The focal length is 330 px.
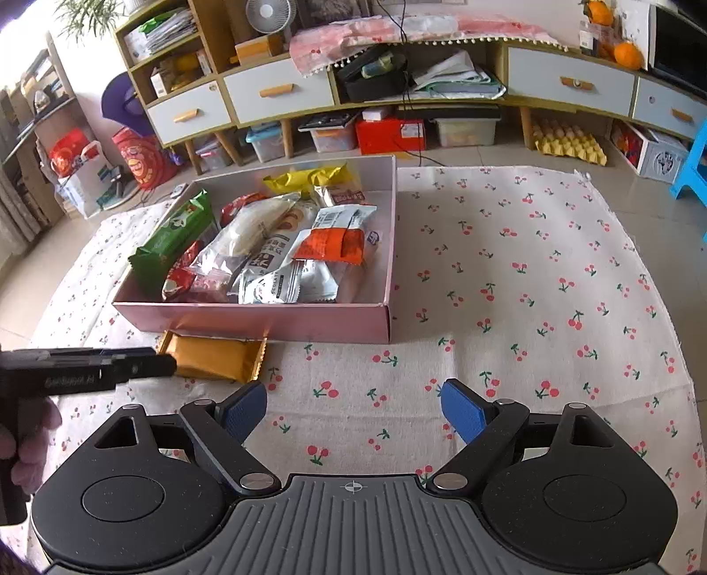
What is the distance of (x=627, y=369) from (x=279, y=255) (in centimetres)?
28.8

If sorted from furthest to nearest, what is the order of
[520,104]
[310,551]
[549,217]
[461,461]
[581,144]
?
[581,144]
[520,104]
[549,217]
[461,461]
[310,551]

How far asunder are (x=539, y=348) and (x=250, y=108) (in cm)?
114.8

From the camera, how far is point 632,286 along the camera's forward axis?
0.208 meters

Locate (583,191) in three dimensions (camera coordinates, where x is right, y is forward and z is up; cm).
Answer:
(25.9, 29.1, 12.8)

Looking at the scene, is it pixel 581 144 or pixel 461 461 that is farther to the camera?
pixel 581 144

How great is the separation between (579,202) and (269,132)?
3.621 feet

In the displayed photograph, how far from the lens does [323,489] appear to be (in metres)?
0.055

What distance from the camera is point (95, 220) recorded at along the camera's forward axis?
1364mm

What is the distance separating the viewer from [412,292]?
26.0 cm

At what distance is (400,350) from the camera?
22.9 centimetres

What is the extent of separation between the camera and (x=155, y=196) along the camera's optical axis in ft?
4.041

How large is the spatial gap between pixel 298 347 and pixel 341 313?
5.4 centimetres

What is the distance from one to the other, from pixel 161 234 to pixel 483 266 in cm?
30.0

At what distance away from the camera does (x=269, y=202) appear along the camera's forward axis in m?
0.297

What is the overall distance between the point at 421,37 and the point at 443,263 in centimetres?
85.4

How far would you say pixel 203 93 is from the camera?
908 millimetres

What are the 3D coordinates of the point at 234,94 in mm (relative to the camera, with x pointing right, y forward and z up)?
(-411, 912, 723)

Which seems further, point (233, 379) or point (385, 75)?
point (385, 75)

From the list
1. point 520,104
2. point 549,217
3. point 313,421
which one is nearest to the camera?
point 313,421

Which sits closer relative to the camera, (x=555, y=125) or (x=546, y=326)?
(x=546, y=326)

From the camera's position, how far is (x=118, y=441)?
67mm

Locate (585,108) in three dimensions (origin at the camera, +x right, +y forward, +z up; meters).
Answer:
(0.744, 0.726, 0.635)
